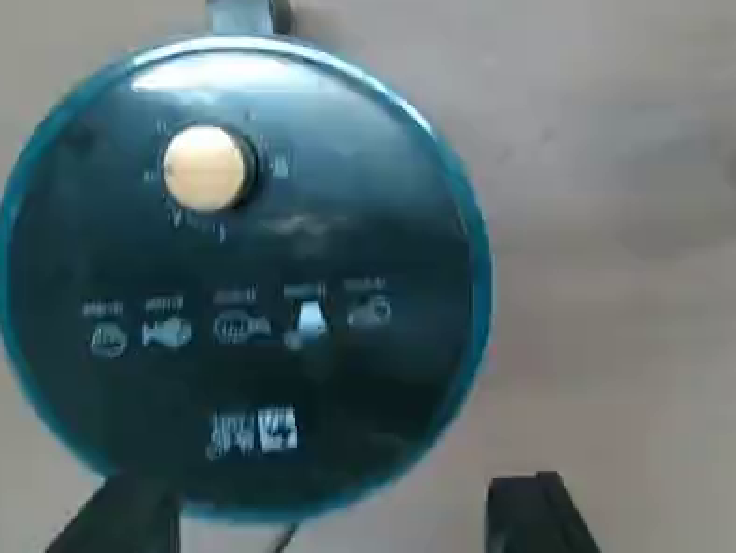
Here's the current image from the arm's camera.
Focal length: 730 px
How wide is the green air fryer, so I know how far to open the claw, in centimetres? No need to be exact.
21 cm
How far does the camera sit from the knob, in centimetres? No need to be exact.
27 cm
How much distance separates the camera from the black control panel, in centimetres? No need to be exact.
30 cm
